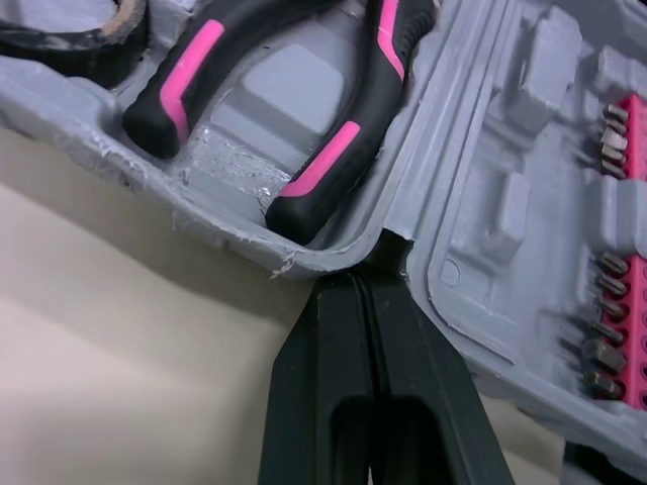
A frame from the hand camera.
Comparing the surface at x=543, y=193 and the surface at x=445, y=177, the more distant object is the surface at x=543, y=193.
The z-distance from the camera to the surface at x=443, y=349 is 6.4 centimeters.
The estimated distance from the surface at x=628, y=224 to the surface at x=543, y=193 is 2.5 centimeters.
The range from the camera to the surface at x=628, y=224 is 11.5 centimeters.
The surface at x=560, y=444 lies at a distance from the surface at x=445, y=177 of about 7.4 centimeters.
